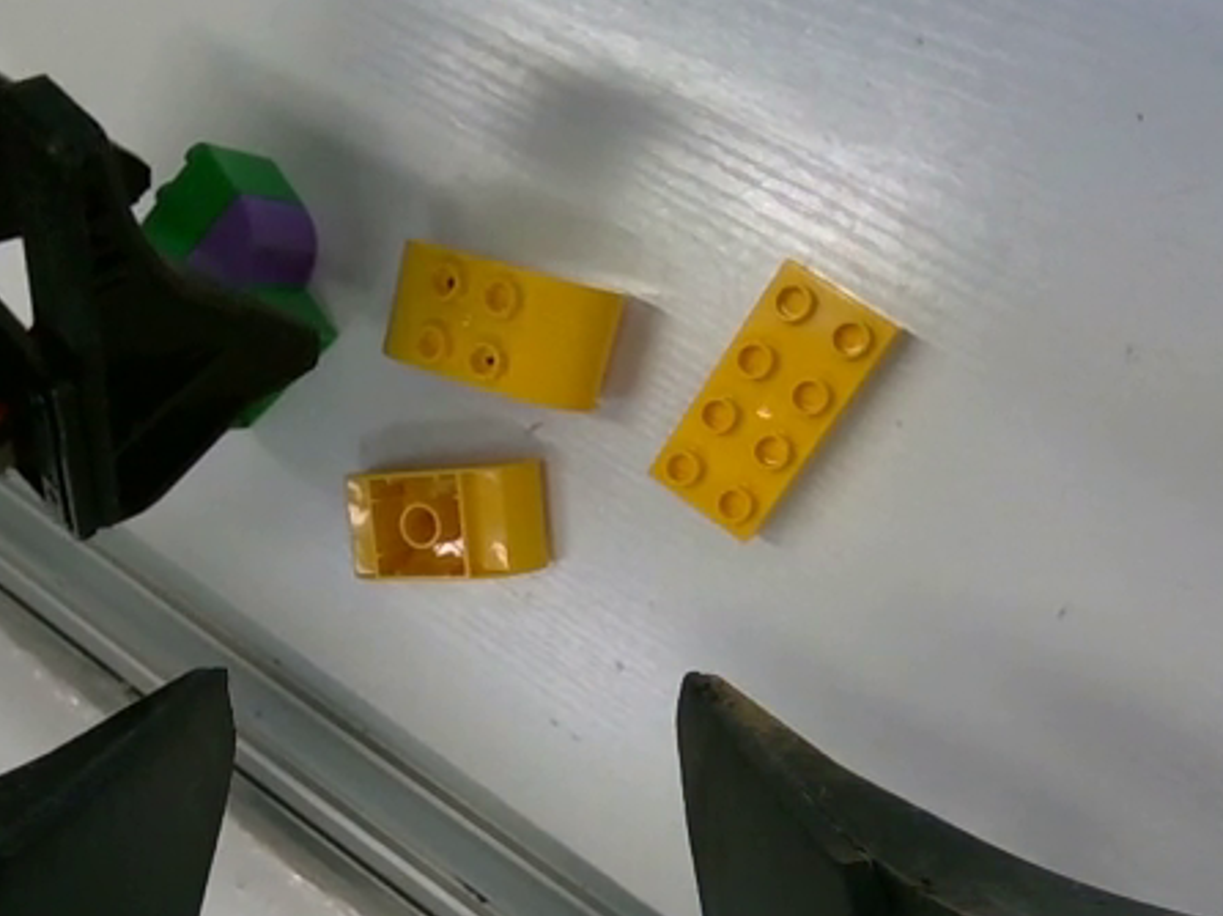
Which way should the purple brick located at x=264, y=239 slide to get farther from the centre of the photo, left or right? left
If you kept only the pixel columns with index above width / 2, would the green end brick located at x=215, y=176 still be visible? no
If the arm reached for the image centre instead of the green end brick located at x=215, y=176, which way would it need to shift to reach the green end brick located at x=215, y=176, left or right? left
Measuring horizontal pixel position from the image's left edge, is the purple brick located at x=264, y=239 farther from that edge than the yellow brick located at x=448, y=525? no
